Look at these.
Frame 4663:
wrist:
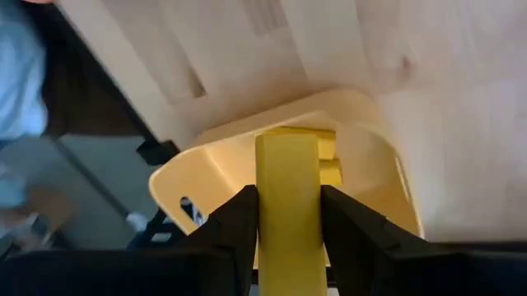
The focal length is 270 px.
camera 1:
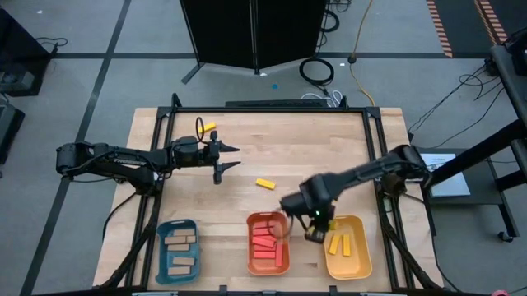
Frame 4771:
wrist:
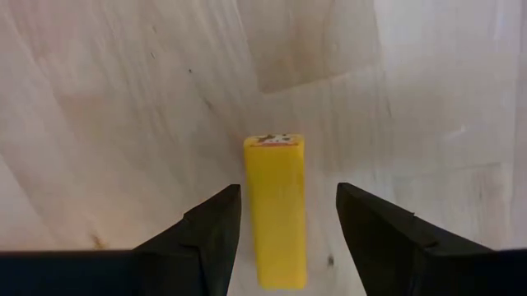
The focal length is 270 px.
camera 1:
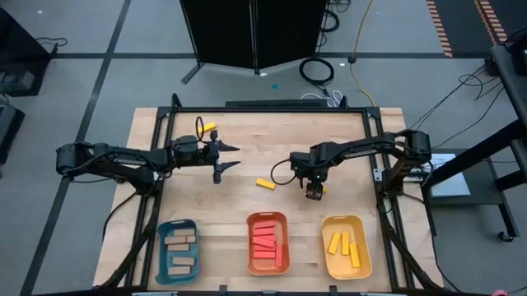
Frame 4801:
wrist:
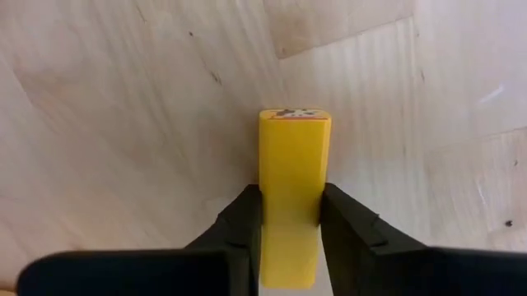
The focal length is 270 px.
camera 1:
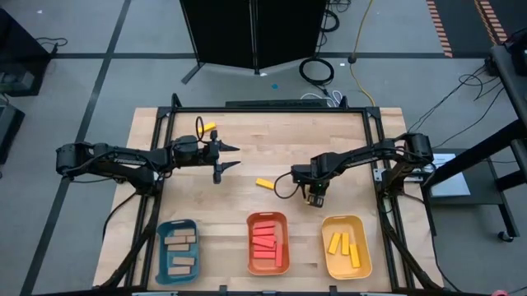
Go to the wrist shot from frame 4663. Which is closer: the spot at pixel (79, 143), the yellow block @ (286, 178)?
The yellow block @ (286, 178).
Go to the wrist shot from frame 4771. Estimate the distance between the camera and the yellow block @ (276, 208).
11.2 centimetres.
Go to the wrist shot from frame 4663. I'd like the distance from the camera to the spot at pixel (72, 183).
189.6 centimetres.
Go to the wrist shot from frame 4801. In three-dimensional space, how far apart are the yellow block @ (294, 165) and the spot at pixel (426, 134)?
5.5 centimetres.
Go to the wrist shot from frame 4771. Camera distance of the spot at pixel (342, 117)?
11.0 centimetres.
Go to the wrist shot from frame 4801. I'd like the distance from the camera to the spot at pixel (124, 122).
10.2 centimetres.
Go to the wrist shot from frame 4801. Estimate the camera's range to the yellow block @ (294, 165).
9.0 centimetres.
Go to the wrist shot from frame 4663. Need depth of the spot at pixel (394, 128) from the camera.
22.7 centimetres.
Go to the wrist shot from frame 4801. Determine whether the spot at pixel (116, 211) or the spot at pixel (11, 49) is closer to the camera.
The spot at pixel (11, 49).
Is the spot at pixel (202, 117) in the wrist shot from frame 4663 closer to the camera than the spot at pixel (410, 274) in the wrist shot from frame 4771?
Nope.
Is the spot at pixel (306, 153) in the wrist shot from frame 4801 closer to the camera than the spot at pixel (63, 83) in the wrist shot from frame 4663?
Yep.
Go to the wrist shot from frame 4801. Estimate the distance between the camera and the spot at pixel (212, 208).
11.5 centimetres.
